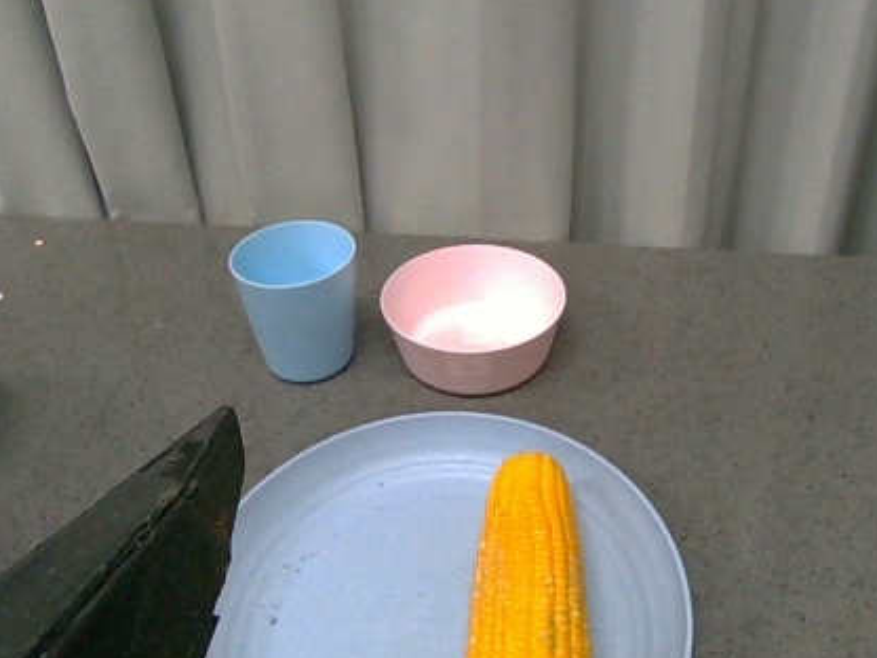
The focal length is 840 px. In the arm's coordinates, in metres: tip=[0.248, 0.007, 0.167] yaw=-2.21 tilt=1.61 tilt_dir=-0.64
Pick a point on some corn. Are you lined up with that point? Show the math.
Corn: pixel (530, 608)
Going straight down, the gripper lands: below the image
Gap right in the image ≈ -0.003 m
Gap up in the image ≈ 0.155 m
Image right, in the arm's axes = (cos(yaw), sin(yaw)) = (cos(-2.21), sin(-2.21)) = (-0.597, -0.803)
Image up, in the arm's axes = (-sin(yaw), cos(yaw)) = (0.803, -0.597)
Move = gap right × image right + gap up × image up = -0.003 × (-0.597, -0.803) + 0.155 × (0.803, -0.597) = (0.126, -0.090) m
Goal = tip + move = (0.248, 0.007) + (0.126, -0.090) = (0.374, -0.083) m
Distance to move = √(0.126² + (-0.090)²) = 0.155 m
Lined up (within 0.02 m)? 0.155 ≥ 0.02, so no
